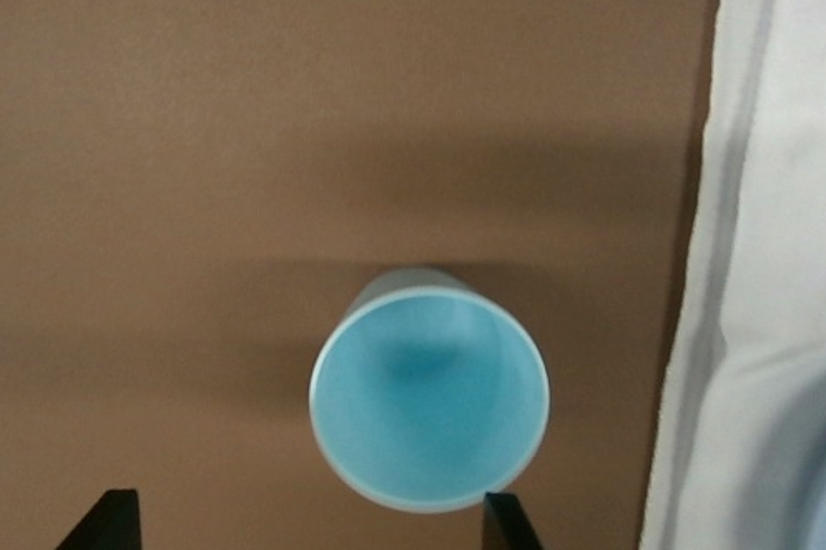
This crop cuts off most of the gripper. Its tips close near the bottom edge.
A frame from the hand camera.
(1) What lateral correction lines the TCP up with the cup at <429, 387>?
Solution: Right: 4.3 cm.
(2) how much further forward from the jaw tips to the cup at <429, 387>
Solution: Roughly 11.0 cm.
